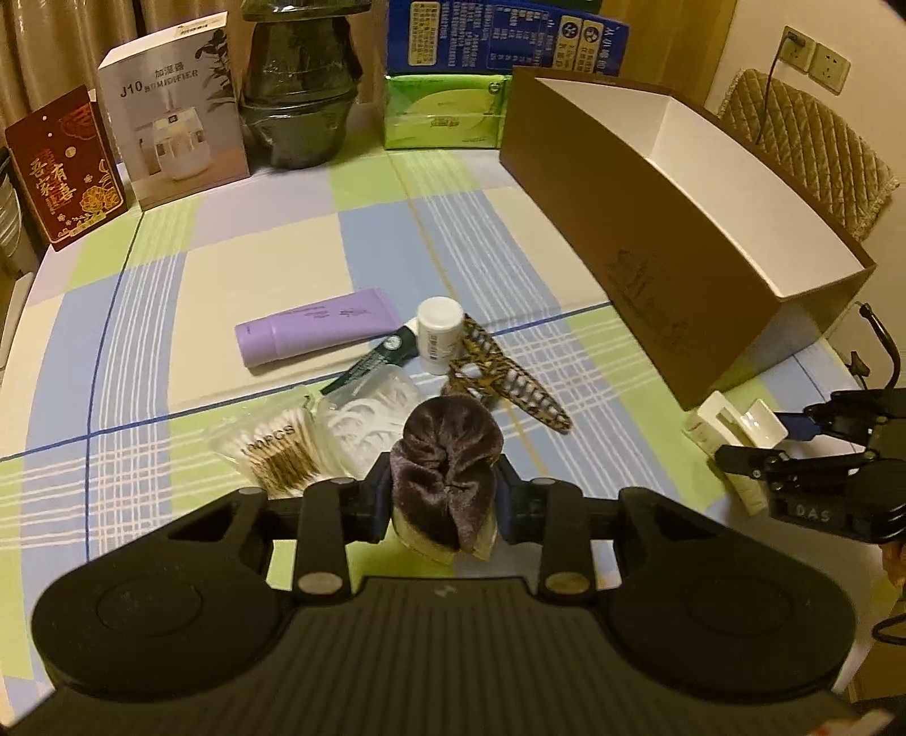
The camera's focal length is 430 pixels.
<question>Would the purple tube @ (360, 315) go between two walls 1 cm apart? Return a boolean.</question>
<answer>false</answer>
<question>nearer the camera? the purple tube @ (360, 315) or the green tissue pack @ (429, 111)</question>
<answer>purple tube</answer>
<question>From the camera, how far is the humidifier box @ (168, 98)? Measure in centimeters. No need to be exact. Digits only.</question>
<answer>28</answer>
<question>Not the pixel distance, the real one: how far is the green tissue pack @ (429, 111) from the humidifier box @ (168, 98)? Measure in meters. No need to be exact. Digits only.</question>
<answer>0.28</answer>
